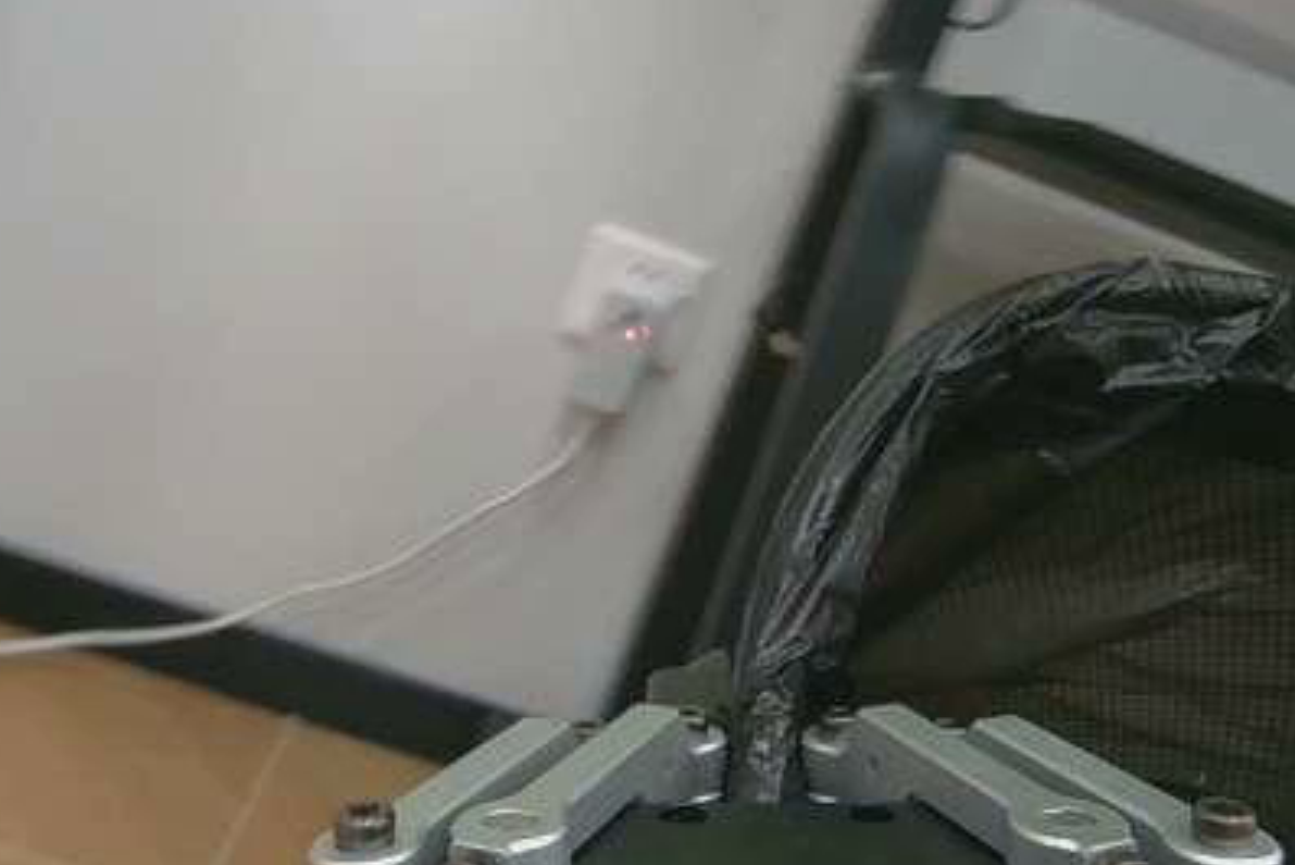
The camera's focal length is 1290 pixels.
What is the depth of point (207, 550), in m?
0.94
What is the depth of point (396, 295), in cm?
90.2
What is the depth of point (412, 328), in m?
0.91
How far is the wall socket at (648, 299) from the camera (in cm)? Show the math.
Real size: about 8.4 cm
Endpoints: (576, 275), (690, 314)
Apparent size = sqrt((690 - 576)^2 + (314 - 275)^2) = 120 px
Distance from the camera = focal length * real size / apparent size = 1290 * 8.4 / 120 = 90.3 cm
